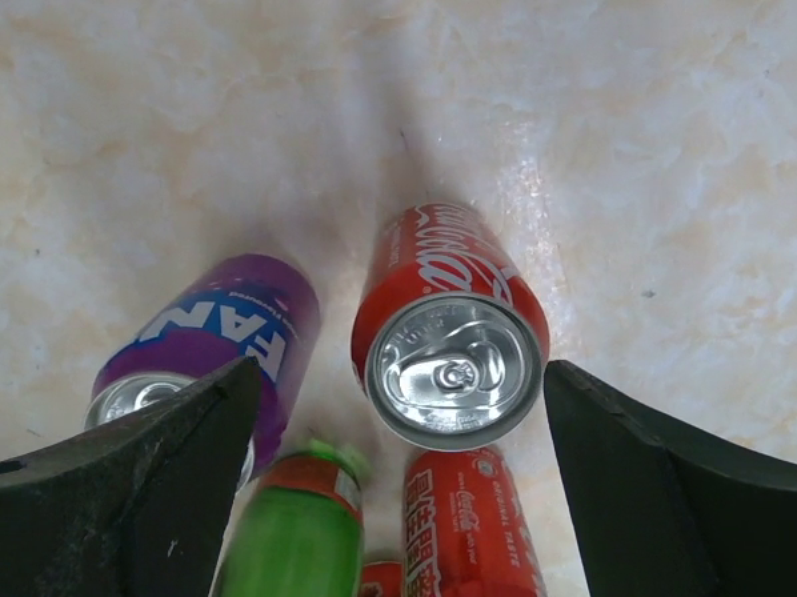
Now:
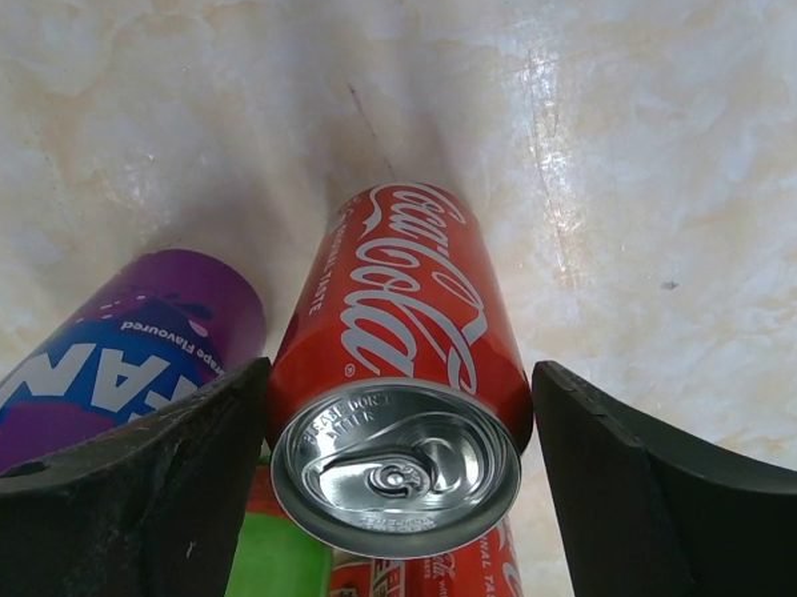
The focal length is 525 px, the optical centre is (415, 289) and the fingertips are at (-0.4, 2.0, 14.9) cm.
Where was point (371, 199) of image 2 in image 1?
[417, 211]
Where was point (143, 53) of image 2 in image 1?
[248, 103]
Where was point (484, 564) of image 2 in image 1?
[503, 523]
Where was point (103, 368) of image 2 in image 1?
[224, 316]
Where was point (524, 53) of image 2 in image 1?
[531, 110]
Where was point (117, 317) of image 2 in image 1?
[225, 289]
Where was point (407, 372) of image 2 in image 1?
[466, 289]
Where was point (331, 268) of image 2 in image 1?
[397, 245]
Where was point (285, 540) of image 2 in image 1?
[326, 514]
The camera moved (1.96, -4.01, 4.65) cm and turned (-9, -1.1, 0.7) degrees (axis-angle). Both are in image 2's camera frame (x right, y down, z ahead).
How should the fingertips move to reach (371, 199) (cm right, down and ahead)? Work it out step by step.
In image 1: (417, 211)
Lens distortion: small
Without the rotation = (417, 211) rotated by (9, 1.1, -0.7) degrees = (426, 124)
Shift in y = 124 - 199 = -75 px
Pixels from centre = 124 - 289 = -165 px
Depth = (focal length · move down - pixels from centre · move ahead) / shift = (525 · (-4.01) - (-165) · 4.65) / (-75) = (-2105.25 - (-767.25)) / (-75) = -1338 / (-75) = 17.8 cm
Right of the camera = (x - centre x) · depth / focal length = (371 - 415) · 17.8 / 525 = -1.5 cm
Down from the camera = (y - centre y) · depth / focal length = (199 - 289) · 17.8 / 525 = -3.1 cm
From the fingertips = (right, down, depth) - fingertips = (-1.5, -3.1, 17.8) - (-0.4, 2.0, 14.9) = (-1.1, -5.1, 2.9) cm
Is that point where the fingertips would close? no
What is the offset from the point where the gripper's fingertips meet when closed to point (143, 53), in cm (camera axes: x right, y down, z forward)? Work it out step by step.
In image 1: (248, 103)
Lens distortion: small
Without the rotation = (248, 103) rotated by (9, 1.1, -0.7) degrees = (245, 8)
Shift in x = 245 - 143 = 102 px
Pixels from centre = 245 - 415 = -170 px
Depth = (focal length · move right - pixels from centre · move ahead) / shift = (525 · 1.96 - (-170) · 4.65) / 102 = (1029 - (-790.5)) / 102 = 1819.5 / 102 = 17.8 cm
Right of the camera ≈ -9.4 cm
Down from the camera ≈ -8.1 cm
From the fingertips = (right, down, depth) - fingertips = (-9.4, -8.1, 17.8) - (-0.4, 2.0, 14.9) = (-9.0, -10.1, 2.9) cm
Is that point where the fingertips would close? no
